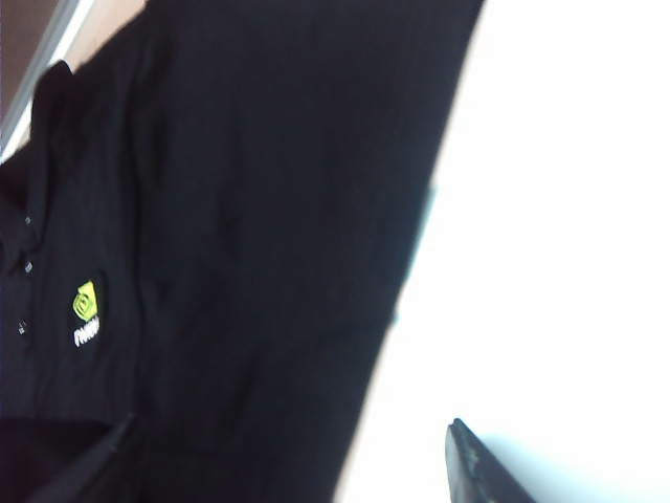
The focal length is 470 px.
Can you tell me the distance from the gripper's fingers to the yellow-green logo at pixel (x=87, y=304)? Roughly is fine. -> 23 cm
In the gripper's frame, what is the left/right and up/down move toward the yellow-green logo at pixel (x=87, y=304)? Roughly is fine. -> 14 cm left and 9 cm down
